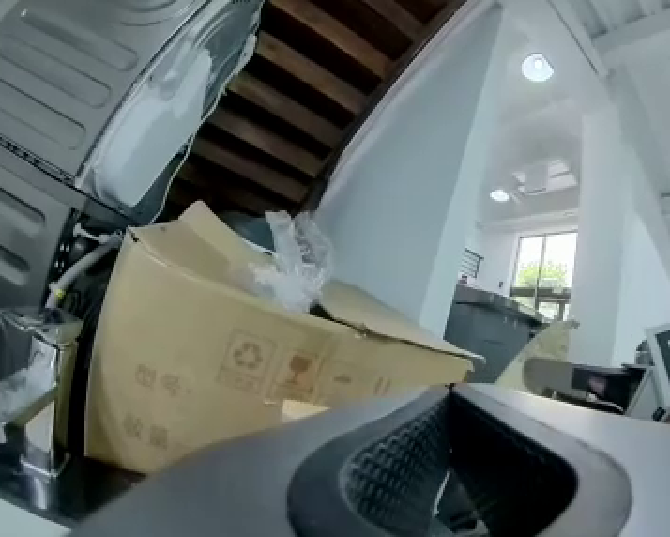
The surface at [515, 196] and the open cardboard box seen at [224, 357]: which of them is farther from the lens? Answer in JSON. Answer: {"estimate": "surface at [515, 196]"}
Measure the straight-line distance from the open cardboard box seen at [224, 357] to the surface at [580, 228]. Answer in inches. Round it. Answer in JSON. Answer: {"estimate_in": 60}
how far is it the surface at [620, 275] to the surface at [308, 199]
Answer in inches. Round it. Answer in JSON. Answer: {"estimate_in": 77}
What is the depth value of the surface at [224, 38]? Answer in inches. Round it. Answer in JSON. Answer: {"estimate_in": 29}
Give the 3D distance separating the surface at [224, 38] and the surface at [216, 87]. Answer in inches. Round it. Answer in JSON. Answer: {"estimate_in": 8}
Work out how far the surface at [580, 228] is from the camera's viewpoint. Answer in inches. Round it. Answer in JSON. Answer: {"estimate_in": 41}
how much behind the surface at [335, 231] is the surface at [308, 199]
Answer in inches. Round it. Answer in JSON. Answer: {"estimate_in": 17}
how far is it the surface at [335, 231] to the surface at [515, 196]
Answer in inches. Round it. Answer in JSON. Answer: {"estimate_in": 118}
